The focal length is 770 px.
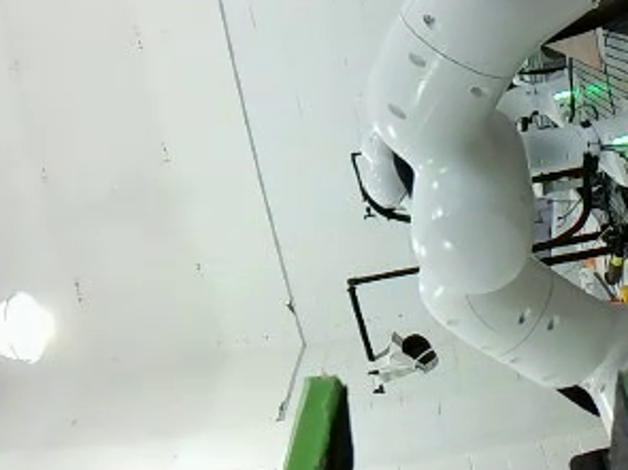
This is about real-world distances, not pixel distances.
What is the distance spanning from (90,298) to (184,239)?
0.822 m

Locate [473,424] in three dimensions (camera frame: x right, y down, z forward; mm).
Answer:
(854, 1048, 4084)

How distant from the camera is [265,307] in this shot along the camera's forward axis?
5.065 metres

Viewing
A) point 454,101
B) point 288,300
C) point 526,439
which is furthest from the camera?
point 288,300

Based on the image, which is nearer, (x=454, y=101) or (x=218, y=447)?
(x=454, y=101)

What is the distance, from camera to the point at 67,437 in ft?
15.715

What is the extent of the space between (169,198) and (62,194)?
0.711 metres

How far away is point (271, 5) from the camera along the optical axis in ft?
14.014

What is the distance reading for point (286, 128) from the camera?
4561 mm

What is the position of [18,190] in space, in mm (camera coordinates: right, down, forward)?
(-1937, -272, 4776)

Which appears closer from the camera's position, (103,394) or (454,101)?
(454,101)

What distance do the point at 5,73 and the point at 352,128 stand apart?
219.5 centimetres

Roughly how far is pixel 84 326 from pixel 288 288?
1.471 meters

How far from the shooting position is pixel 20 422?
16.483ft

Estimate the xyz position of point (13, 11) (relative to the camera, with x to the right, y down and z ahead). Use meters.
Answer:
(-1.867, -1.317, 4.335)

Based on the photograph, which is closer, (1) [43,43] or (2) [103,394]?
(1) [43,43]

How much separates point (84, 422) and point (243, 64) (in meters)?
2.546

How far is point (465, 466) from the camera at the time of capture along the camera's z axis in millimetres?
3795

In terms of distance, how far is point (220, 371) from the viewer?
17.141 feet

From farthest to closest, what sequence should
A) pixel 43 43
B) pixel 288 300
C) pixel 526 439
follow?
pixel 288 300, pixel 43 43, pixel 526 439

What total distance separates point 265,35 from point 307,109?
507 mm

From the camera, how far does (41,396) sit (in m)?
5.277

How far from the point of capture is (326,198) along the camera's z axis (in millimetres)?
4730
